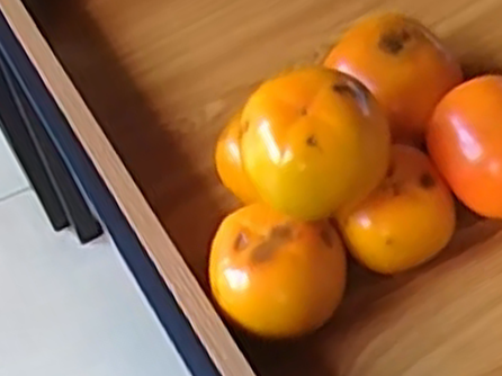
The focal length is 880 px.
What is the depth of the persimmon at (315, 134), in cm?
49.9
